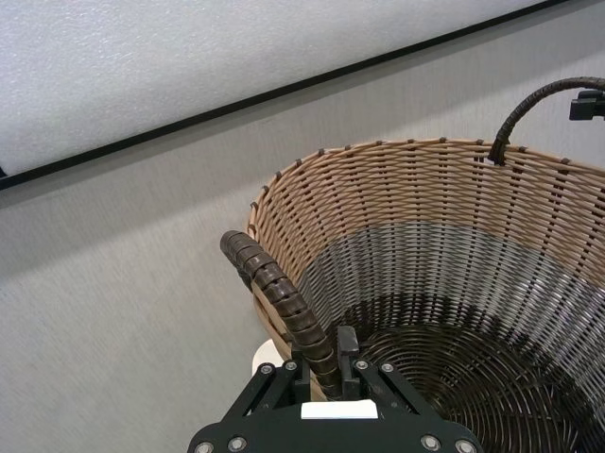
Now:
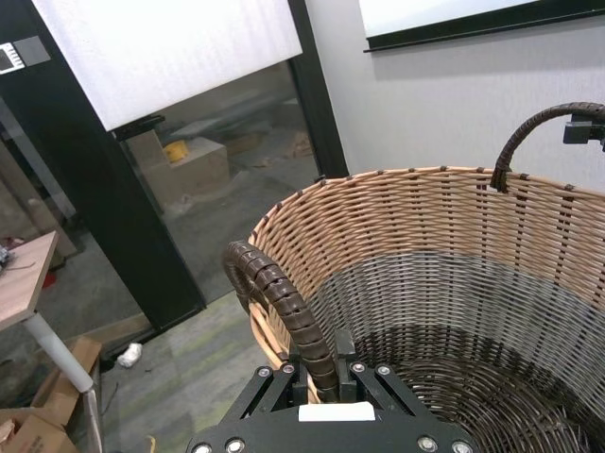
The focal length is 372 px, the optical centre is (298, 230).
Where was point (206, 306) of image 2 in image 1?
hidden
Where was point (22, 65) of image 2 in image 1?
out of view
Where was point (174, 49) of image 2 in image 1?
out of view
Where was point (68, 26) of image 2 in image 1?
out of view
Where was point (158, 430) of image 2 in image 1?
hidden
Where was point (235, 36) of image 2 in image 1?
out of view
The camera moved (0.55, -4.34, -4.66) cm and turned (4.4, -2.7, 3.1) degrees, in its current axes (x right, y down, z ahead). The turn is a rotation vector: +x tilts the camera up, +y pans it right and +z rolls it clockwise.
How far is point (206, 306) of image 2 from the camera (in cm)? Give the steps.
Match in image 1: hidden, so can't triangulate
Depth by eye ≈ 205.4 cm
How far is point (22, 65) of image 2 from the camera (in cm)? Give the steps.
Match in image 1: out of view, so can't triangulate
Depth by eye ≈ 138.2 cm
